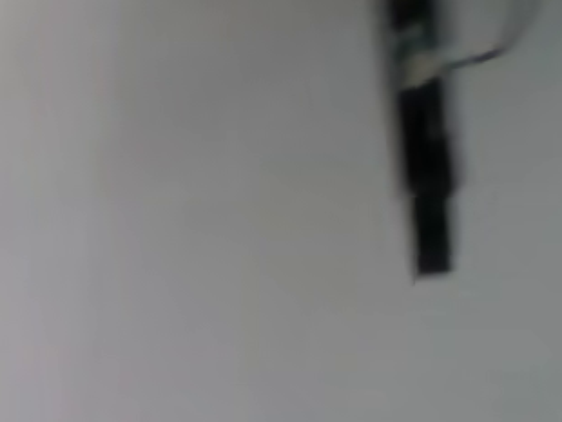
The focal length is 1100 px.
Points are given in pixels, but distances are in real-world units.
What is the direct line distance between the spot at (484, 138) and the spot at (142, 345)?
Around 14.5 centimeters

What is the direct line distance between the spot at (207, 276) and the spot at (504, 64)?
Around 13.8 centimeters

What is the direct line distance between the spot at (29, 345) and the spot at (436, 337)?
Around 16.5 centimeters

Which is farther from the spot the photo was taken from, the spot at (26, 178) or the spot at (142, 345)?
The spot at (26, 178)

Given the spot at (436, 337) and the spot at (504, 64), return the one farther from the camera.
The spot at (504, 64)

What depth would a depth sensor at the camera report for the spot at (207, 276)?
Around 41.1 centimeters

